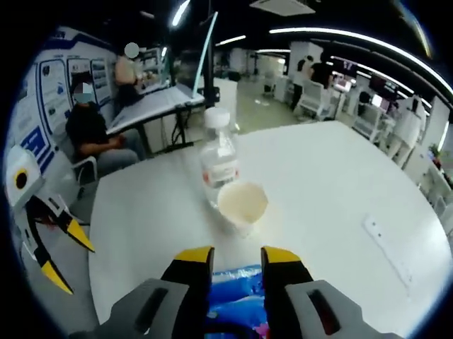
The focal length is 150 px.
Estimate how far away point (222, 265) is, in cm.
19.7
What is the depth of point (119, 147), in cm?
100.0
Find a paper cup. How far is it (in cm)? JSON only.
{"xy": [243, 203], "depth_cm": 19.3}
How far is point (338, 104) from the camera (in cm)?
238.5
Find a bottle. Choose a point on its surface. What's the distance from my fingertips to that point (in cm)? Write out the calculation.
Where the fingertips would meet: pixel (246, 236), depth ≈ 12.8 cm
Bottle: pixel (217, 152), depth ≈ 19.0 cm
Forward = object depth - fingertip depth = 19.0 - 12.8 = 6.2 cm
Right of the fingertips ≈ -3.2 cm
Down from the fingertips ≈ -8.6 cm
Straight-line distance = sqrt(forward^2 + right^2 + down^2) = sqrt(6.2^2 + (-3.2)^2 + (-8.6)^2) = 11.1 cm
